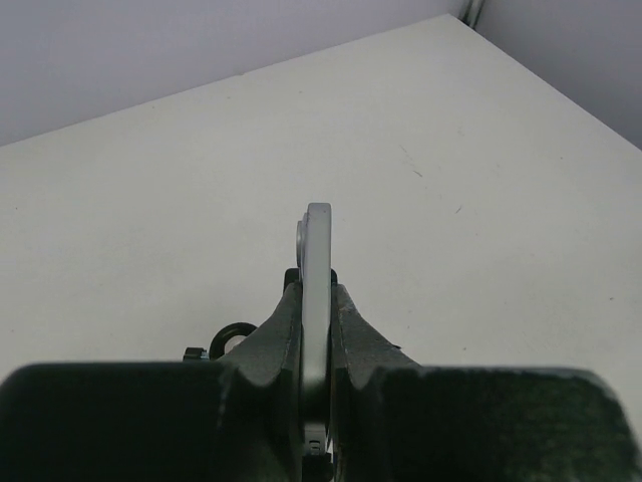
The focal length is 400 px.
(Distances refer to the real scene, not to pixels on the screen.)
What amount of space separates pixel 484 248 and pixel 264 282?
0.764ft

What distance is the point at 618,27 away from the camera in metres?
0.521

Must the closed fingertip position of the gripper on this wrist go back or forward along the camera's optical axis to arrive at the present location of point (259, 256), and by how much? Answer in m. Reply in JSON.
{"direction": "forward", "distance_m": 0.258}

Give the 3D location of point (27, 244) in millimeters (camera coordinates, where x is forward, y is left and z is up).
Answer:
(410, 312, 3)

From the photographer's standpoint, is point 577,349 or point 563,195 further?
point 563,195

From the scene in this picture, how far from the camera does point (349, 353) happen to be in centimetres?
8.2

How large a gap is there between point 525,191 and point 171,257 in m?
0.407

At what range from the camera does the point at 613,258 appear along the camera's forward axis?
41.3 centimetres

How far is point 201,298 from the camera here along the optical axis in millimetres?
381

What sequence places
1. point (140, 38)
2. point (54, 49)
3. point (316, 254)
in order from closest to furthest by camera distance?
point (316, 254), point (54, 49), point (140, 38)

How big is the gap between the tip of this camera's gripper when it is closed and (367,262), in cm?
26.1

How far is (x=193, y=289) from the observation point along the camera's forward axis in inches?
15.16

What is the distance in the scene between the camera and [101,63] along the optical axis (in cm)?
46.7

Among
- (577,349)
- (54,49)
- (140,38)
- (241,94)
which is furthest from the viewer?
(241,94)

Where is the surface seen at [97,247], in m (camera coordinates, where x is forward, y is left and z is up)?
(0.409, 0.237, 0.000)

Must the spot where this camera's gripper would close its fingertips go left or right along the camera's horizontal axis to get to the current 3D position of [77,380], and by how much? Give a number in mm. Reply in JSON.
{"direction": "left", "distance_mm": 19}

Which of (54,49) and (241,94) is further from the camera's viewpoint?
(241,94)

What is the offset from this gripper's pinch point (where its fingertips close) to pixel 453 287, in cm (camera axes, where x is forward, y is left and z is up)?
(24.2, -13.1, -2.3)

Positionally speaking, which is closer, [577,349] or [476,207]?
[577,349]

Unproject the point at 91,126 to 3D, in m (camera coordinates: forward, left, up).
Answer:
(0.508, 0.302, 0.158)

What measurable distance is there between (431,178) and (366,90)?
179 mm

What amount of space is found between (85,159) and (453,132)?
1.528 ft

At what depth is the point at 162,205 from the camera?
0.441 metres

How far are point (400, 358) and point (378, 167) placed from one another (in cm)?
41.9

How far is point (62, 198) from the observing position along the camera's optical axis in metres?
0.444

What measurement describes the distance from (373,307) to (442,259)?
0.093m

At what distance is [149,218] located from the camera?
0.430 meters
